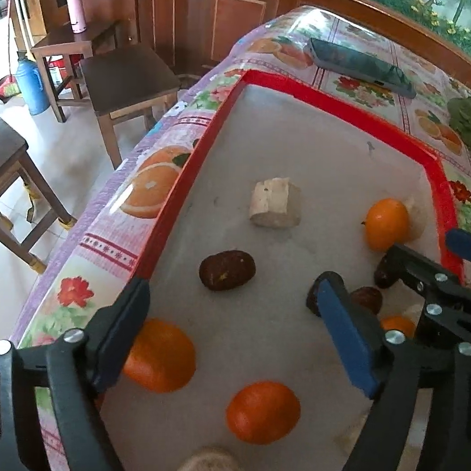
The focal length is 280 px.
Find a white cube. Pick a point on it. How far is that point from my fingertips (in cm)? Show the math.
Where the fingertips would meet: at (232, 278), depth ≈ 13.1 cm
White cube: at (275, 206), depth ≈ 14.7 cm
Ahead = object depth - fingertip depth = 14.7 - 13.1 = 1.6 cm
Right of the fingertips ≈ 2.3 cm
Down from the fingertips ≈ -3.5 cm
Distance = √(ahead² + right² + down²) = √(1.6² + 2.3² + (-3.5)²) = 4.5 cm
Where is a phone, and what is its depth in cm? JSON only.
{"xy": [332, 57], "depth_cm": 30.6}
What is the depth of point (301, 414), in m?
0.113
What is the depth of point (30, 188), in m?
0.901
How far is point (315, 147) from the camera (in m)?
0.213
